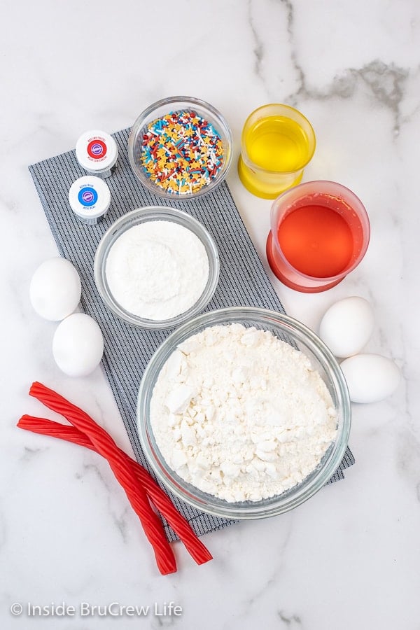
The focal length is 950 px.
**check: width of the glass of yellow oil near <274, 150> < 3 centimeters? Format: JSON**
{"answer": false}

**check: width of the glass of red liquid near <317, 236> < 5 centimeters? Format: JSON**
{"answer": false}

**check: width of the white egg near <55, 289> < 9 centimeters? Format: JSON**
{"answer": true}

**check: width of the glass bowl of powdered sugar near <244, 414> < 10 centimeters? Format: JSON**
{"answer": false}

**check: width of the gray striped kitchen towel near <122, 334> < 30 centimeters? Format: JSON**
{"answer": true}

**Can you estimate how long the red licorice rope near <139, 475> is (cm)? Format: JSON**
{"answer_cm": 20}

